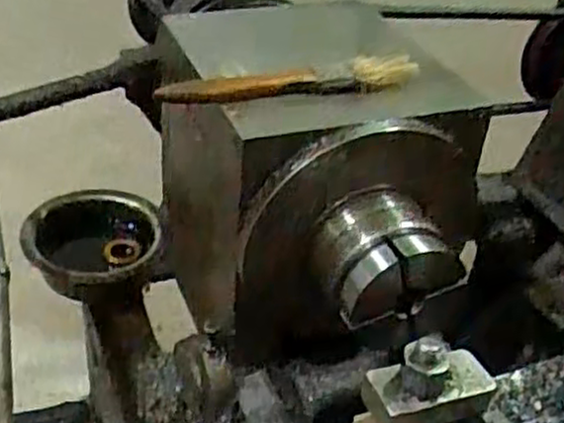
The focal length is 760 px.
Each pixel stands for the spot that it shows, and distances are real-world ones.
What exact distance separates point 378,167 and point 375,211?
0.025 m

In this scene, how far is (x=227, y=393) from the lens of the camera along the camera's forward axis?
486 mm

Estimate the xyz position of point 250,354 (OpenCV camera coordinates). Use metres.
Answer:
(-0.020, 0.090, 0.480)

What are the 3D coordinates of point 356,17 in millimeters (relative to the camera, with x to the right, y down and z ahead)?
(58, -150, 582)

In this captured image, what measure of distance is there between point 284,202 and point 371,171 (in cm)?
5.2

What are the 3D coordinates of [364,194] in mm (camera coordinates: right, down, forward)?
(47, -10, 430)

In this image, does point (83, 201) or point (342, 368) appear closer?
point (342, 368)

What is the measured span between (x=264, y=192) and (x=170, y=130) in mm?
157

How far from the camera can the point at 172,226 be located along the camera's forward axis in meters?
0.646

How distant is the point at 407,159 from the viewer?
43.0cm

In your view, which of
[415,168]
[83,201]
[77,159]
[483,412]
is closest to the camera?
[483,412]

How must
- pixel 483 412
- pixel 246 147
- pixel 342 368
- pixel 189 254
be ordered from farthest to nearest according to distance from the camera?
pixel 189 254 → pixel 342 368 → pixel 246 147 → pixel 483 412

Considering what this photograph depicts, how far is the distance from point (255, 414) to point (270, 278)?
0.084m

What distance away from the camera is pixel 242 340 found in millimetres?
474

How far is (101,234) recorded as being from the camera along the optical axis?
77.0 centimetres

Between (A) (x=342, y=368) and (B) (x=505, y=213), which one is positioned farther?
(B) (x=505, y=213)

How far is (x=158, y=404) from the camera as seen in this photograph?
2.063ft

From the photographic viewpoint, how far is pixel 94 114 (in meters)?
1.162

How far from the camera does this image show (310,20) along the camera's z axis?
1.863 feet

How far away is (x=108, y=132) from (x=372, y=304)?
86.4 cm

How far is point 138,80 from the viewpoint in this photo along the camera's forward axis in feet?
1.981

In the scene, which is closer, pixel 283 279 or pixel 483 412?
pixel 483 412

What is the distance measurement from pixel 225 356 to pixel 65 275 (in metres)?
0.232
